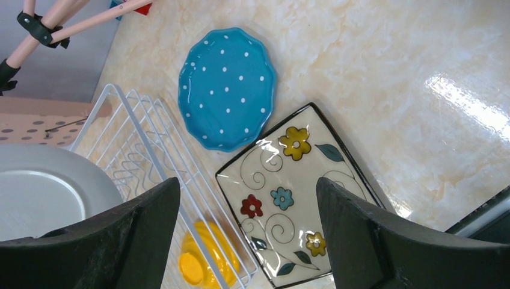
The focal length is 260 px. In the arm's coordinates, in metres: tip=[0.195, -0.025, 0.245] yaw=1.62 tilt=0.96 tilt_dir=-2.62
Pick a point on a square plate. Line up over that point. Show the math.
Square plate: pixel (268, 177)
Spot straight below the gripper: (342, 155)
Offset right in the image ≈ -0.113 m
Offset up in the image ≈ -0.040 m
Image right, in the arm's axes = (cos(yaw), sin(yaw)) = (cos(1.62), sin(1.62)) = (-0.049, 0.999)
Image up, in the arm's axes = (-sin(yaw), cos(yaw)) = (-0.999, -0.049)
Move = offset right × image right + offset up × image up = -0.113 × (-0.049, 0.999) + (-0.040) × (-0.999, -0.049) = (0.045, -0.111) m
Target = tip + move = (0.195, -0.025) + (0.045, -0.111) = (0.240, -0.136) m
Distance to move = √(0.045² + (-0.111)²) = 0.120 m
Lined up before moving (within 0.02 m)? 0.120 ≥ 0.02, so no
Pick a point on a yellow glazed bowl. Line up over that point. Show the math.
Yellow glazed bowl: pixel (195, 270)
Spot straight below the gripper: (342, 155)
Offset right in the image ≈ -0.214 m
Offset up in the image ≈ -0.193 m
Image right, in the arm's axes = (cos(yaw), sin(yaw)) = (cos(1.62), sin(1.62)) = (-0.049, 0.999)
Image up, in the arm's axes = (-sin(yaw), cos(yaw)) = (-0.999, -0.049)
Move = offset right × image right + offset up × image up = -0.214 × (-0.049, 0.999) + (-0.193) × (-0.999, -0.049) = (0.203, -0.204) m
Target = tip + move = (0.195, -0.025) + (0.203, -0.204) = (0.398, -0.229) m
Distance to move = √(0.203² + (-0.204)²) = 0.288 m
Lined up before moving (within 0.02 m)? 0.288 ≥ 0.02, so no
